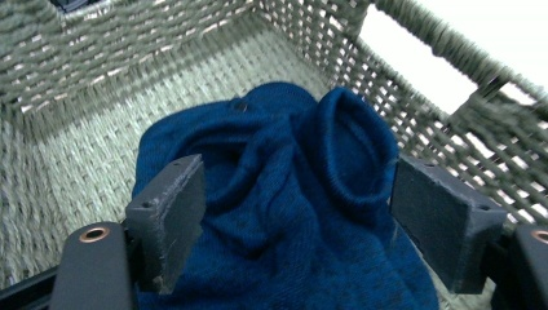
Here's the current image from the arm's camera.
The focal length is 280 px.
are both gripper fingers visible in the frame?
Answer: Yes, one shows on each side of the image.
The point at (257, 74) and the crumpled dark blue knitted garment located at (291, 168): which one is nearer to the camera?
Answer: crumpled dark blue knitted garment located at (291, 168)
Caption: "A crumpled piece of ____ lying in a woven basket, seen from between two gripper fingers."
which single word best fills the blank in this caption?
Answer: Fabric
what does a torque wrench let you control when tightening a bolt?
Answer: How much torque is applied
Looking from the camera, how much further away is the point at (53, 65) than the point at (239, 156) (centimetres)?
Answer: 3.9
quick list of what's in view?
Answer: Blue cloth, woven basket, black gripper fingers
